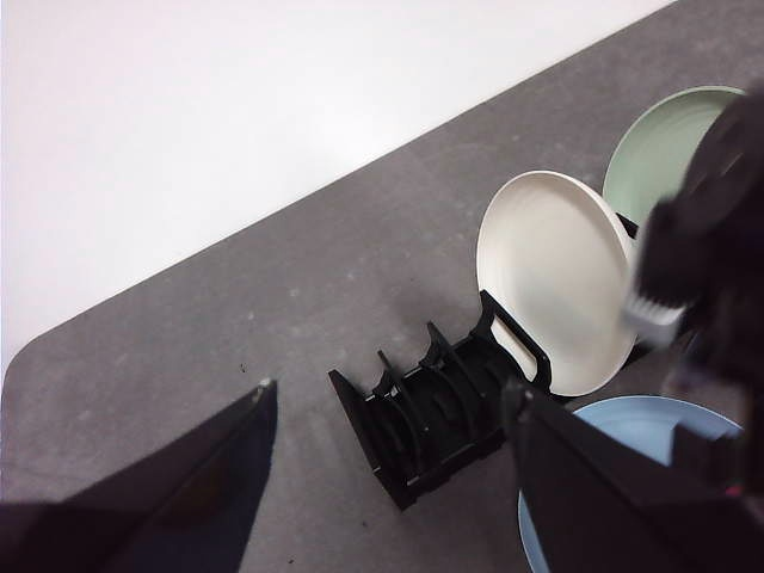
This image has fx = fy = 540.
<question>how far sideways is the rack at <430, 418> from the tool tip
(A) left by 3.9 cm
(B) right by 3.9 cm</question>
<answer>B</answer>
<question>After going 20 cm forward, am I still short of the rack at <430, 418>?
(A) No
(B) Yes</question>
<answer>B</answer>
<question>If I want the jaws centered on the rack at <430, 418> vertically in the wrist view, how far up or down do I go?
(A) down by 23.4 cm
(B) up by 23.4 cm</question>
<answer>A</answer>
